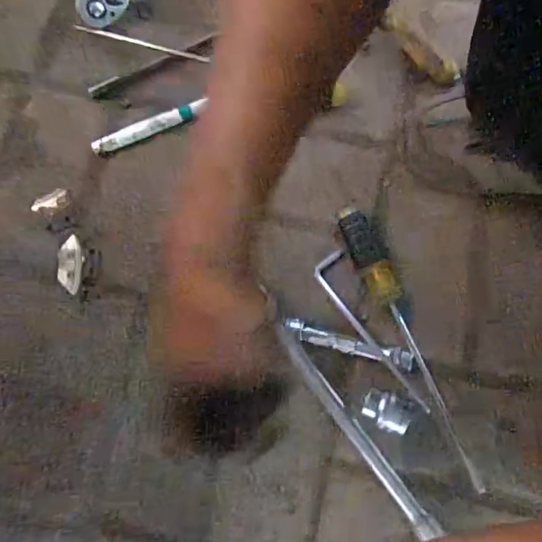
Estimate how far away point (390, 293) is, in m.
0.462
